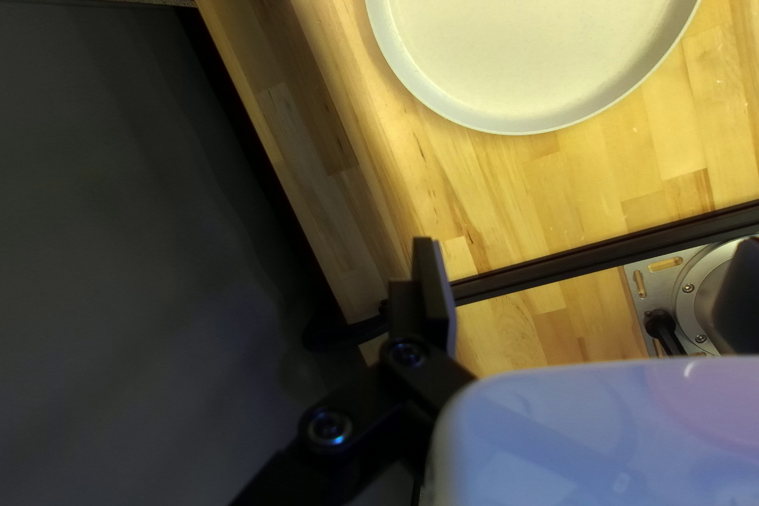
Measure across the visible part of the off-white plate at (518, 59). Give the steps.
True span ≈ 21.4 cm
Edges: (387, 61), (661, 61)
Apparent span = 661 - 387 = 274 px
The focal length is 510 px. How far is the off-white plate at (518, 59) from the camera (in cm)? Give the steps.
Depth = focal length · true span / apparent span = 510 · 21.4 / 274 = 39.8 cm
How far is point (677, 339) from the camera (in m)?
0.480
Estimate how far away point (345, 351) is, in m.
0.658
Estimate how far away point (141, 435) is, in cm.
40.1
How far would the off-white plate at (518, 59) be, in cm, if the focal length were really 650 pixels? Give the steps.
Depth = focal length · true span / apparent span = 650 · 21.4 / 274 = 50.8 cm
